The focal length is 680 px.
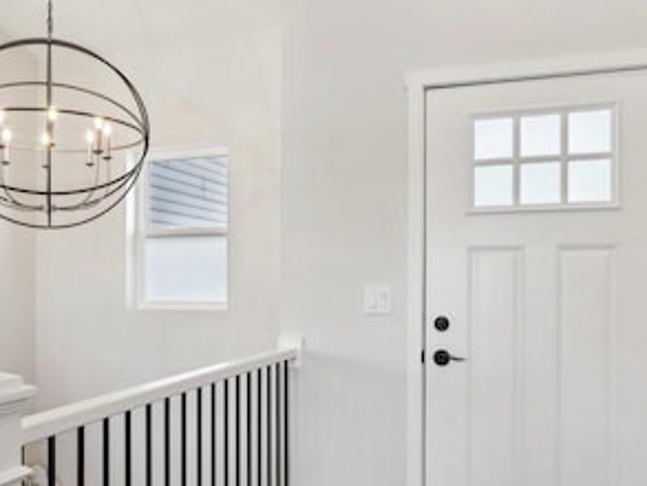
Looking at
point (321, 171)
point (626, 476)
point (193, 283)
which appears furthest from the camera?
point (193, 283)

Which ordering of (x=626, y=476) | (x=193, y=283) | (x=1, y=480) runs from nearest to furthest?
(x=1, y=480) < (x=626, y=476) < (x=193, y=283)

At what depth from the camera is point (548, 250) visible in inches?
104

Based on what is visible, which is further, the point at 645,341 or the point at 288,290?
the point at 288,290

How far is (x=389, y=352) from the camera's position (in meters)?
2.83

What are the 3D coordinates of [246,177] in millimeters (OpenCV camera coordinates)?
(-489, -401, 4225)

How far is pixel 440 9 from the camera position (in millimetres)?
2843

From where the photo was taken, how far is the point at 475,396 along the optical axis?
270cm

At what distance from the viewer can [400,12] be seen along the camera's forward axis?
2.90 m

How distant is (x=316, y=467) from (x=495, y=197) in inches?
53.4

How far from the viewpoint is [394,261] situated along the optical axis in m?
2.84

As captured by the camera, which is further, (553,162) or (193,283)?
(193,283)

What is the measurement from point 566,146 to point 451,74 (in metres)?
0.53

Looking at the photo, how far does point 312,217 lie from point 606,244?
1.18 metres

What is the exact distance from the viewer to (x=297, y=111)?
301 cm

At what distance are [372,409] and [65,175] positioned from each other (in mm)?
3002

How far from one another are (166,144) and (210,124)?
35 centimetres

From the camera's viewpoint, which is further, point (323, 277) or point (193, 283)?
point (193, 283)

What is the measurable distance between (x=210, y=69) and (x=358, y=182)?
6.12 feet

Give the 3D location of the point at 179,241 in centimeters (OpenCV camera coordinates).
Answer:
(-95, 0, 442)

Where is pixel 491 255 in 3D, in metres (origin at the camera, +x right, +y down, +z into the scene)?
(0.66, 0.05, 2.71)

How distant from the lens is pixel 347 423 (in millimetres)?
2861

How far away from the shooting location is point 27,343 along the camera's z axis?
181 inches
